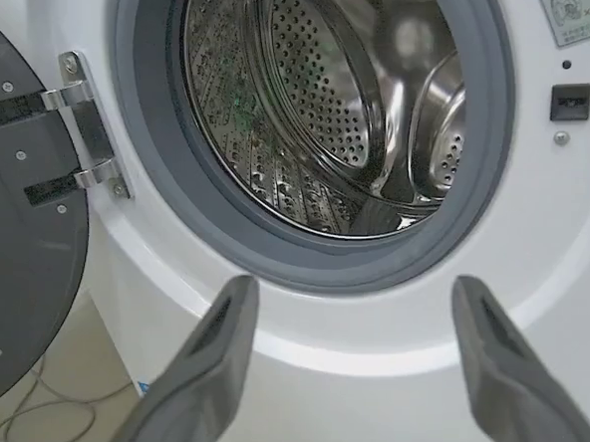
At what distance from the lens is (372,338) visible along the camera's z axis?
44.2 cm

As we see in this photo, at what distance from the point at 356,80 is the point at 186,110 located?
31.2cm

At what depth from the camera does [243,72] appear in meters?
0.75

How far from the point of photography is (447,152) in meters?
0.70

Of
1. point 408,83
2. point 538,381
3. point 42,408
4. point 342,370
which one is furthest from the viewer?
point 42,408

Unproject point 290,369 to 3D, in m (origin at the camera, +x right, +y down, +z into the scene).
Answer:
(-0.004, 0.150, 0.489)

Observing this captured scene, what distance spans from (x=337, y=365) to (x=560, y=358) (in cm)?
20.3

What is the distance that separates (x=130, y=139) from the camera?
48.1 centimetres

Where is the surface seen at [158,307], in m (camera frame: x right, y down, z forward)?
(-0.146, 0.094, 0.545)

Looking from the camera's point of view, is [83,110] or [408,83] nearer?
[83,110]

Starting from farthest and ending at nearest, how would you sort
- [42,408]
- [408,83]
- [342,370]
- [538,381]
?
[42,408], [408,83], [342,370], [538,381]

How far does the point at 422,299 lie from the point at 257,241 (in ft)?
0.56

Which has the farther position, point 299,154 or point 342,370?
point 299,154

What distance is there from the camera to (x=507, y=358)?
0.08 m

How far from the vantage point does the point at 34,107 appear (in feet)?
1.49

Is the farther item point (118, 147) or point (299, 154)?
point (299, 154)

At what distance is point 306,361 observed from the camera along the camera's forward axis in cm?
47.7

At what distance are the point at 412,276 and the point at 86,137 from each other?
12.67 inches

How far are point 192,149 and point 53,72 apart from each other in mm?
137

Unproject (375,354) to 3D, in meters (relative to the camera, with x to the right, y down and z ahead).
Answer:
(0.075, 0.125, 0.447)

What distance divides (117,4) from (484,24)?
289 mm

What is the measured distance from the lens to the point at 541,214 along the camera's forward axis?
32.1 centimetres

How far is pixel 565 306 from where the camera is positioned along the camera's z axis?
32.1 centimetres
